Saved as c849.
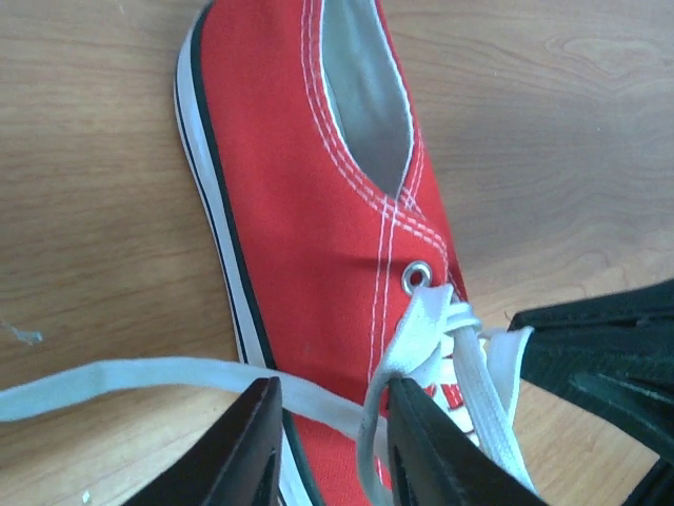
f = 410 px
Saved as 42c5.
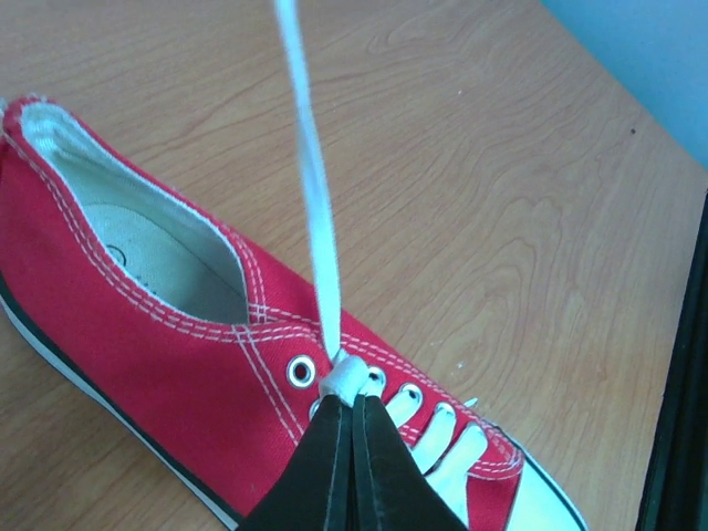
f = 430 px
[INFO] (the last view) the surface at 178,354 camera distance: 11.9cm
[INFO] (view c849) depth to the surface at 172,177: 14.4cm
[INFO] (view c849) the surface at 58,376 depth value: 12.0cm
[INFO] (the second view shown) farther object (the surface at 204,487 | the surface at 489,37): the surface at 489,37
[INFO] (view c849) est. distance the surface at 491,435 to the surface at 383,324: 3.7cm
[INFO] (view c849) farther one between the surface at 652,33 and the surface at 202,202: the surface at 652,33
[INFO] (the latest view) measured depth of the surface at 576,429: 24.6cm
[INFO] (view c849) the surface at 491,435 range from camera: 9.6cm
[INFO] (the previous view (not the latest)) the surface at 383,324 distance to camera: 11.2cm
